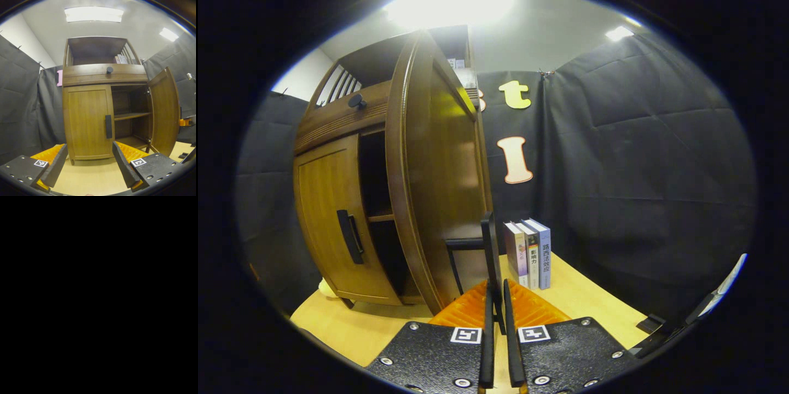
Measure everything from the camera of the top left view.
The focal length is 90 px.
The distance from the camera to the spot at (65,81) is 16.3 inches.
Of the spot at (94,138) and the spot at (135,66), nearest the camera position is the spot at (94,138).
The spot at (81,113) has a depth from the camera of 16.4 inches.
